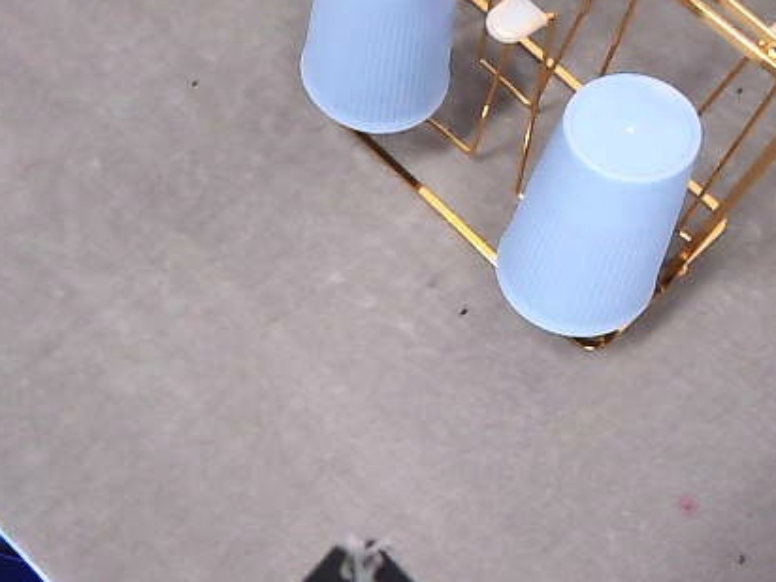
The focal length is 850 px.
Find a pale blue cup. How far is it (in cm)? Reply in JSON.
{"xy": [586, 240], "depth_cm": 37.2}
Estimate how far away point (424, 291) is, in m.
0.48
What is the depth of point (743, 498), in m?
0.46
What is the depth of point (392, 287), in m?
0.48
